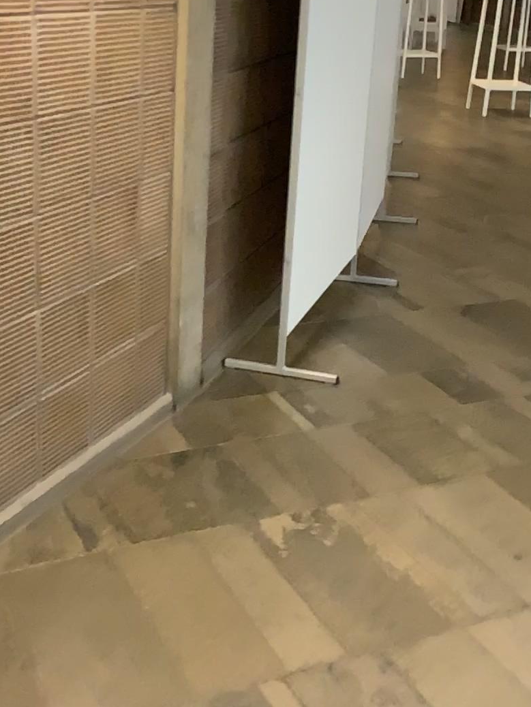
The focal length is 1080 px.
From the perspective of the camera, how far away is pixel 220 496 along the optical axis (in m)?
3.15

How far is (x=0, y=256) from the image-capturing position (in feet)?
8.68

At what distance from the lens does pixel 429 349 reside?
4307 millimetres

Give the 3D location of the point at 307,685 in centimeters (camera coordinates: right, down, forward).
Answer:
(9, 71, 240)

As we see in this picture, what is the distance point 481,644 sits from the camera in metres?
2.55

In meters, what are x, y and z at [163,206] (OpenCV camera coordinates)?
(-0.32, -0.46, 3.36)

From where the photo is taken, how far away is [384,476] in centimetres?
331

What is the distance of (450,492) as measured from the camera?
3227 mm

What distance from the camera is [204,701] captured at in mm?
2343

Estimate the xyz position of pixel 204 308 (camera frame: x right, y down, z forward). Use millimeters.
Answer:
(-214, -163, 3856)

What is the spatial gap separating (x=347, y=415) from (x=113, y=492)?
930 mm

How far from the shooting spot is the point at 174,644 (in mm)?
2509

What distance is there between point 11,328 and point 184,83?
3.50 feet

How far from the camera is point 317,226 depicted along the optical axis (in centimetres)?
447
